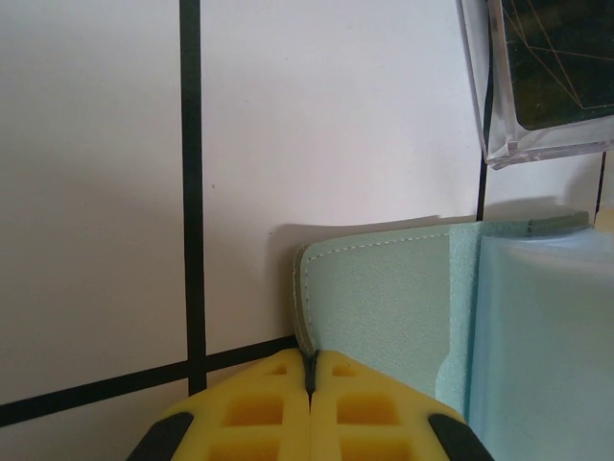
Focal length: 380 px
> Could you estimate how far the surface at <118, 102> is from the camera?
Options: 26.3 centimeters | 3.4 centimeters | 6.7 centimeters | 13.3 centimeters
6.7 centimeters
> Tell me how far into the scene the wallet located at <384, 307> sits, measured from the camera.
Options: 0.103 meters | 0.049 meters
0.103 meters
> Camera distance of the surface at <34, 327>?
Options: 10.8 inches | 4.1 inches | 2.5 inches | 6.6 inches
2.5 inches
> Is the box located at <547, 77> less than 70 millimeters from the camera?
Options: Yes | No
No
